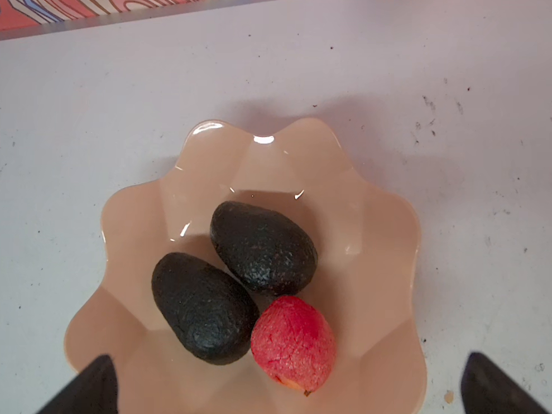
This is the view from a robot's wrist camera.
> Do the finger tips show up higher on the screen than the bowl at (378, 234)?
No.
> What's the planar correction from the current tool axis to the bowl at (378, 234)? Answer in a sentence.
It's 6.9 cm to the right and 7.7 cm down in the gripper's frame.
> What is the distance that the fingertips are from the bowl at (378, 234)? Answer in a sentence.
Distance is 18.5 cm.
